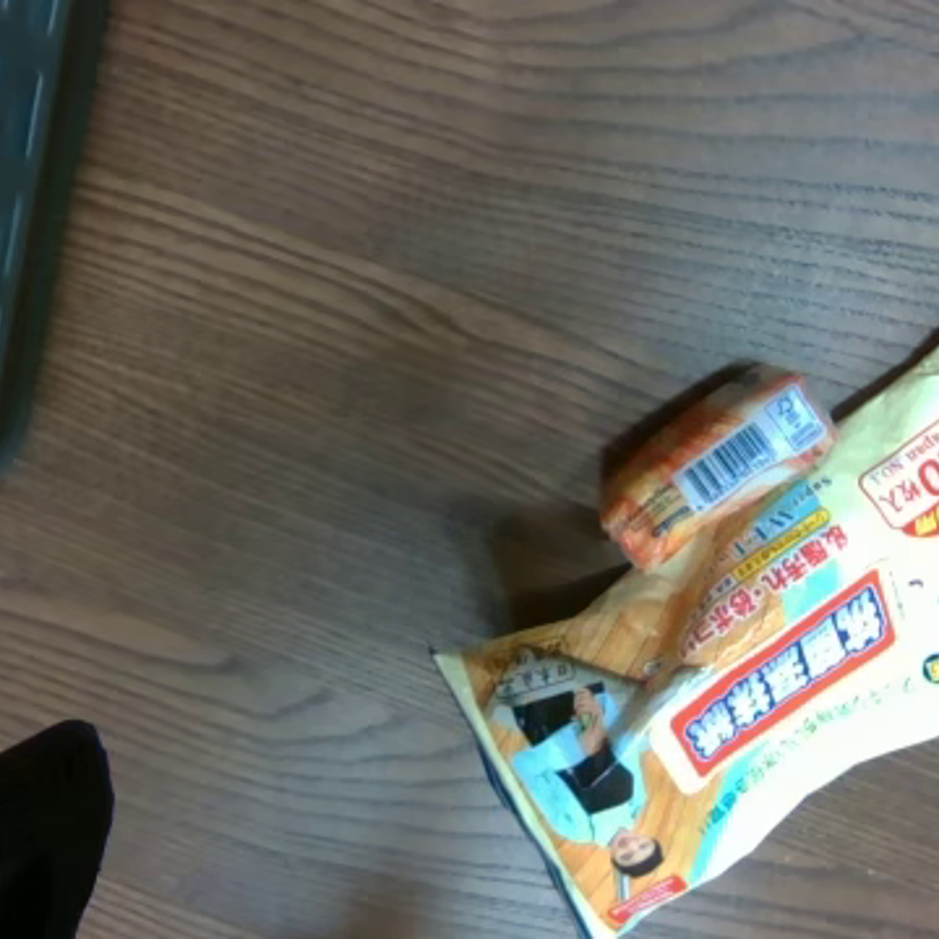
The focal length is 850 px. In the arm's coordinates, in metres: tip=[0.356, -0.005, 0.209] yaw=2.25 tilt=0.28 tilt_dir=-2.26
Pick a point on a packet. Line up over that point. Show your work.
Packet: at (880, 603)
Where the gripper would land: (570, 459)
Error right in the picture ≈ 0.104 m
Error up in the picture ≈ -0.042 m
Picture right, in the arm's axes = (cos(yaw), sin(yaw)) = (cos(2.25), sin(2.25)) = (-0.628, 0.778)
Picture up, in the arm's axes = (-sin(yaw), cos(yaw)) = (-0.778, -0.628)
Move = error right × picture right + error up × picture up = 0.104 × (-0.628, 0.778) + (-0.042) × (-0.778, -0.628) = (-0.033, 0.107) m
Goal = tip + move = (0.356, -0.005) + (-0.033, 0.107) = (0.323, 0.102) m
Distance to move = √((-0.033)² + 0.107²) = 0.112 m
Already lined up (within 0.02 m)? 0.112 ≥ 0.02, so no
